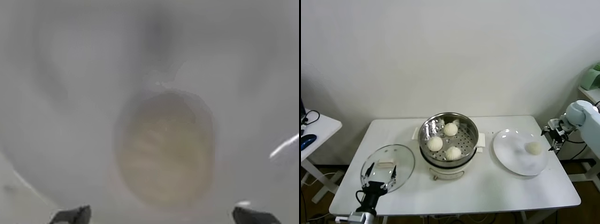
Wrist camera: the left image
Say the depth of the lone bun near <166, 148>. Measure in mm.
329 millimetres

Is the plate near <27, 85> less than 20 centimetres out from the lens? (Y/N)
N

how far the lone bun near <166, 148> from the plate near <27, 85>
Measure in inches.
5.0 inches

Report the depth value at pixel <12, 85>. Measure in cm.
29.8 centimetres

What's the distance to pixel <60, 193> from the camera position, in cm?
31.1 centimetres

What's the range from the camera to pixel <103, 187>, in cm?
32.0 centimetres

